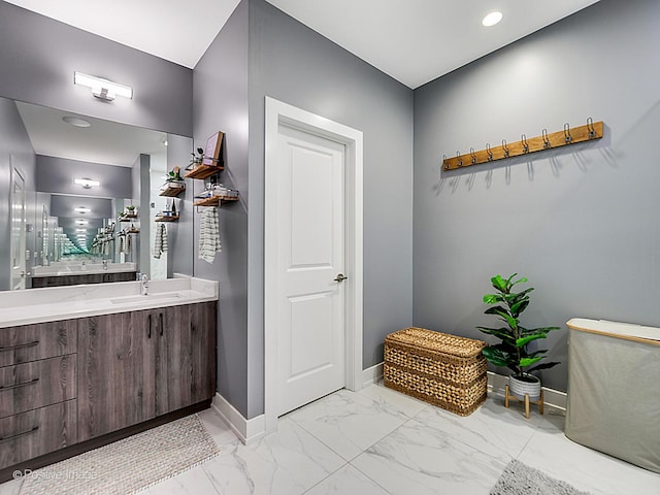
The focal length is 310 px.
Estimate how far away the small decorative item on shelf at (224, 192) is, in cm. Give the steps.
Edges: (214, 188), (238, 197)
True size ≈ 17.1 cm
Apparent size = √((238 − 214)² + (197 − 188)²) = 26 px
Depth = focal length × true size / apparent size = 310 × 17.1 / 26 = 203.9 cm
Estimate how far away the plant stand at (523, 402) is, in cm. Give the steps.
Edges: (503, 401), (544, 401)
True size ≈ 29.1 cm
Apparent size = 544 − 503 = 41 px
Depth = focal length × true size / apparent size = 310 × 29.1 / 41 = 220.0 cm
